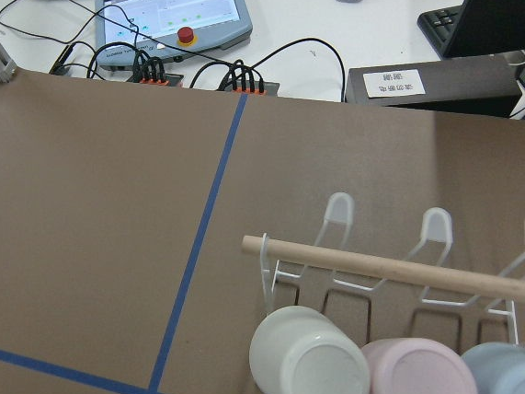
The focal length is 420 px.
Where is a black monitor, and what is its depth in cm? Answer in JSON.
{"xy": [483, 27], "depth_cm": 50.7}
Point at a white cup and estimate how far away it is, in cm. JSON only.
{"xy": [307, 365], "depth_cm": 25.8}
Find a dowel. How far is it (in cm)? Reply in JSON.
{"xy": [461, 281], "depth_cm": 26.3}
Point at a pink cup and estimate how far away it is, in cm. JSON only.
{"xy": [419, 376], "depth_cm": 24.7}
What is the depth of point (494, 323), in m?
0.407
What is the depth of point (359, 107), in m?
0.564
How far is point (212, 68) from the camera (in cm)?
78.2
